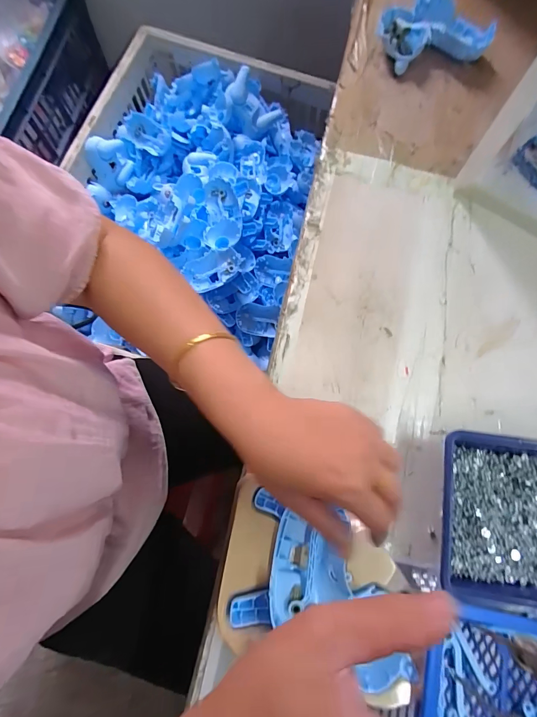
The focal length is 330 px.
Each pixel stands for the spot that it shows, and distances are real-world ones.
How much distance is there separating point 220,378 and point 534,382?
0.370 m

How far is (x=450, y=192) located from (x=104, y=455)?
19.88 inches

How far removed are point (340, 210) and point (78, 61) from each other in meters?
1.153

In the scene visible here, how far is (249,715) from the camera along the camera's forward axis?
12.1 centimetres

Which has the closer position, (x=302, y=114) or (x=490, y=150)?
(x=490, y=150)

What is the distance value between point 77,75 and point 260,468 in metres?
1.357

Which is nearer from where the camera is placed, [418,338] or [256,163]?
[418,338]

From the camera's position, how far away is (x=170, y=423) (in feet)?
1.828

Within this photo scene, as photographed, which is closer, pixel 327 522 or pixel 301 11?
pixel 327 522

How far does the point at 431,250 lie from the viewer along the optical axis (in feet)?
1.375

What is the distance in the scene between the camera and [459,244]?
424mm

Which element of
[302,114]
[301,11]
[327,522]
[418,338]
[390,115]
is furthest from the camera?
[302,114]

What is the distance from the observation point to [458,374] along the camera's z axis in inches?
14.81

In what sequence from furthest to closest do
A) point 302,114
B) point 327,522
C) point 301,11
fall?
1. point 302,114
2. point 301,11
3. point 327,522

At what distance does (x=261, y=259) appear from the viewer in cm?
74.7

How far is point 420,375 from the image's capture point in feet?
1.220

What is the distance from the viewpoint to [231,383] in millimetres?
229

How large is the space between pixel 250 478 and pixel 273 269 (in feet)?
1.730

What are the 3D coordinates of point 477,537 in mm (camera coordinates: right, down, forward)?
(195, 168, 290)

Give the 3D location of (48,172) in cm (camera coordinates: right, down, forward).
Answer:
(-15.6, -13.0, 25.9)

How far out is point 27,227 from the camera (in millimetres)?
230

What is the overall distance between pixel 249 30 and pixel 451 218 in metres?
0.768

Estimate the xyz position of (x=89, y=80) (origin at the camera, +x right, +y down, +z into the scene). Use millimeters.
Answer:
(-545, -849, 1133)
